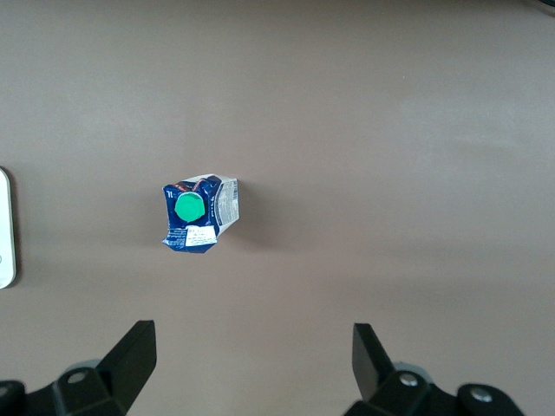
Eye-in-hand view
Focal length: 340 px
the surface at 53,48 depth (from camera) ... 54.4 cm.
depth of the surface at 317,261 ... 58.7 cm.
depth margin the surface at 85,282 over the surface at 368,350 ... 47.0 cm.
estimated depth of the surface at 351,333 ... 60.3 cm.
the surface at 53,48 ↔ the surface at 306,154 distance ... 45.1 cm.
estimated 3D distance, the surface at 254,295 to the surface at 368,350 ... 48.7 cm.
measured depth of the surface at 306,154 ... 56.4 cm.
